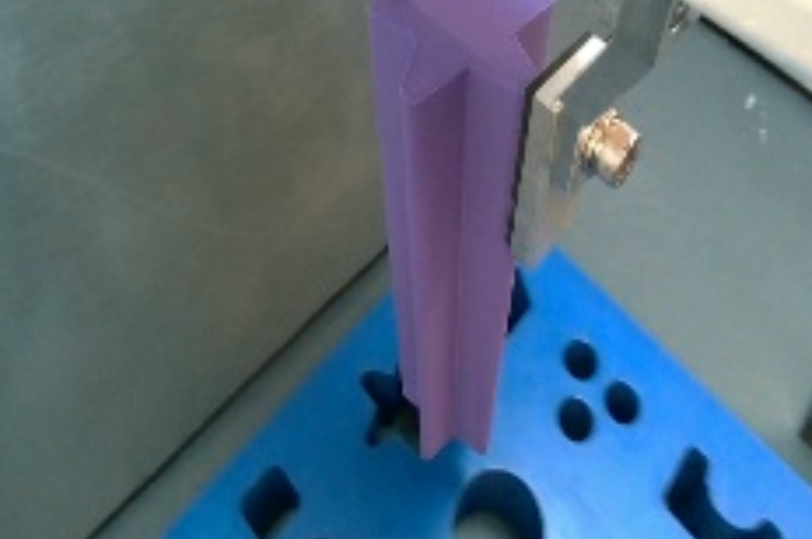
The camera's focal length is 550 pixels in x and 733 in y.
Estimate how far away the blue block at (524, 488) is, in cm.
26.3
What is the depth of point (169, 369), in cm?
29.6
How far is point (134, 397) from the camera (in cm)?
28.7
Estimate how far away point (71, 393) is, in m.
0.269
